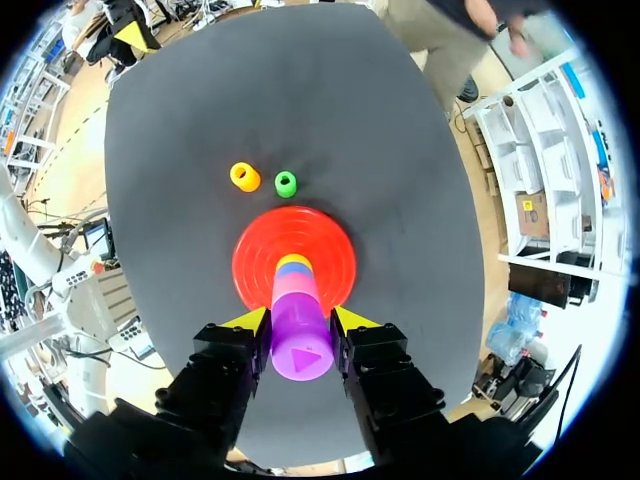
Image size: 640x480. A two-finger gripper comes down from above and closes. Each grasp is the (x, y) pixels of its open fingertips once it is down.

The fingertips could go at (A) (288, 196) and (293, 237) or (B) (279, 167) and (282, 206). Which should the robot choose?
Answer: B

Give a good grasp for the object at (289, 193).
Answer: [[269, 189], [304, 184]]

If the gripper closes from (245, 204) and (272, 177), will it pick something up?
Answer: No

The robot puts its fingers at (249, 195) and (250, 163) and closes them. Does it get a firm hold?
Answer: Yes

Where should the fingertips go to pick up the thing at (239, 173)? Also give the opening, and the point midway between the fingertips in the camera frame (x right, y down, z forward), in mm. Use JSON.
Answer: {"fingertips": [[234, 193], [260, 166]], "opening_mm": 50, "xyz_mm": [-79, -71, 264]}

